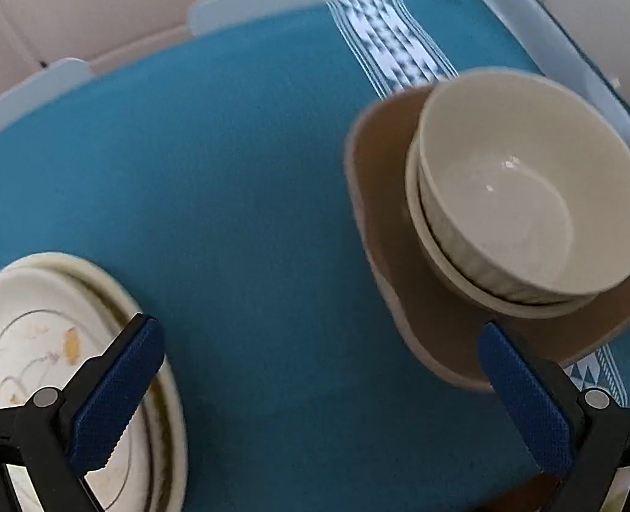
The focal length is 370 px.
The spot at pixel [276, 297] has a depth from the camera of 20 centimeters.
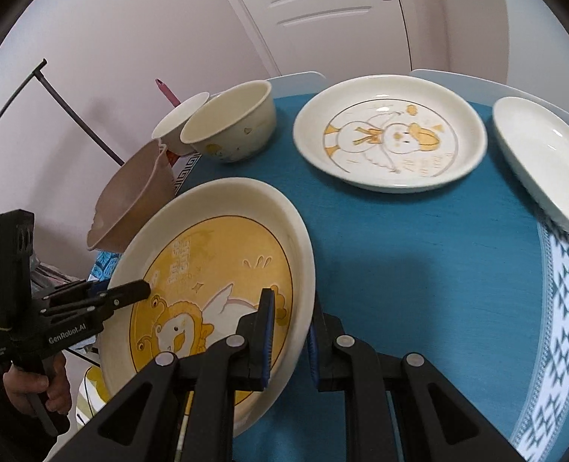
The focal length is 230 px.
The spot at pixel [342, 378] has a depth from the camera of 6 centimeters.
